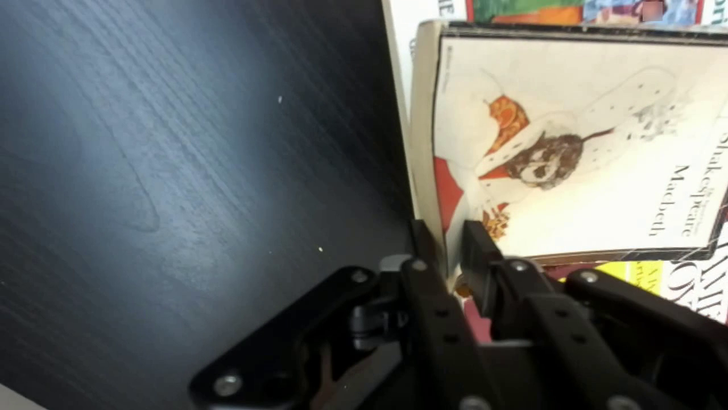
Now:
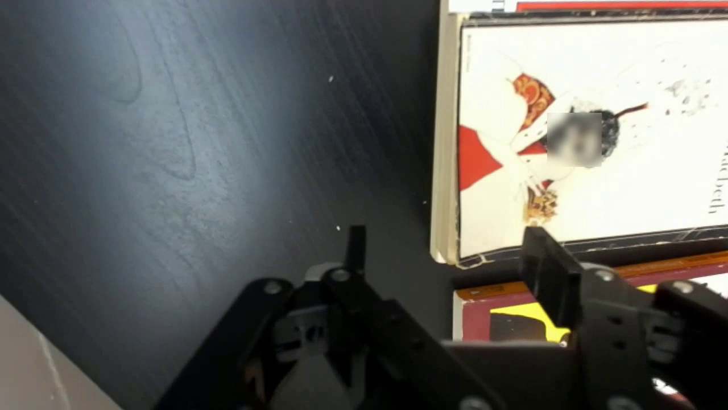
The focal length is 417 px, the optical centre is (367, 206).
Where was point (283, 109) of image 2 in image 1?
[236, 140]
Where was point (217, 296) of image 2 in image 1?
[211, 339]
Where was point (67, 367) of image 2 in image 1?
out of view
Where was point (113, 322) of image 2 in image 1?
[112, 382]
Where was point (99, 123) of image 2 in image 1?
[47, 192]
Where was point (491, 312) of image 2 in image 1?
hidden
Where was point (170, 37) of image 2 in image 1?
[99, 89]
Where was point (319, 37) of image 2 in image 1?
[258, 58]
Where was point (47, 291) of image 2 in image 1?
[37, 366]
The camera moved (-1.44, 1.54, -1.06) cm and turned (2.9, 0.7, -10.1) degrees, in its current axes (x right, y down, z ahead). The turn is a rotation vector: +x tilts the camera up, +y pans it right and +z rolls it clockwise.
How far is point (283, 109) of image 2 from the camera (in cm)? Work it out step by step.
Match in image 1: (236, 140)
Lens distortion: small
Corrected for the turn = (236, 140) rotated by (-2.9, -0.7, 10.1) degrees = (243, 139)
Shift in x = 243 − 283 = -40 px
Pixels from centre = 243 − 367 = -124 px
Depth = (focal length × move right − pixels from centre × move ahead) ÷ shift = (417 × (-1.44) − (-124) × (-1.06)) ÷ (-40) = (-600.48 − 131.44) ÷ (-40) = -731.92 ÷ (-40) = 18.3 cm
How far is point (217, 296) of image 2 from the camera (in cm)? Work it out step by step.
Match in image 1: (211, 339)
Lens distortion: small
Corrected for the turn = (211, 339) rotated by (-2.9, -0.7, 10.1) degrees = (179, 333)
Shift in x = 179 − 217 = -38 px
Pixels from centre = 179 − 367 = -188 px
Depth = (focal length × move right − pixels from centre × move ahead) ÷ shift = (417 × (-1.44) − (-188) × (-1.06)) ÷ (-38) = (-600.48 − 199.28) ÷ (-38) = -799.76 ÷ (-38) = 21.0 cm
